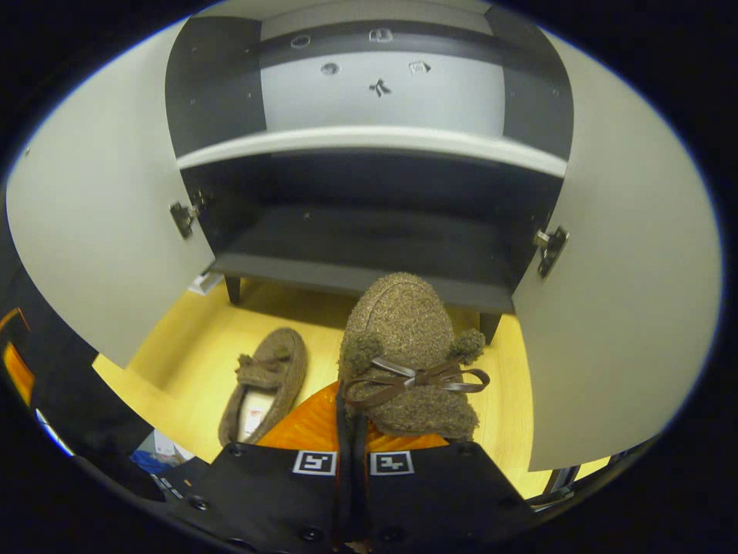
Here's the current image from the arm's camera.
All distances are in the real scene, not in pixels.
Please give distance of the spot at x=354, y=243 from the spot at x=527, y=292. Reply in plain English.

The distance from the spot at x=354, y=243 to the spot at x=527, y=292 is 27.1 cm.

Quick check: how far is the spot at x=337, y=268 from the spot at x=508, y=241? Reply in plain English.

The Euclidean distance from the spot at x=337, y=268 to the spot at x=508, y=241 measures 27.1 cm.

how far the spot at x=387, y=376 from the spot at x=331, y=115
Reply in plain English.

distance from the spot at x=387, y=376 to the spot at x=331, y=115 is roughly 52.2 cm

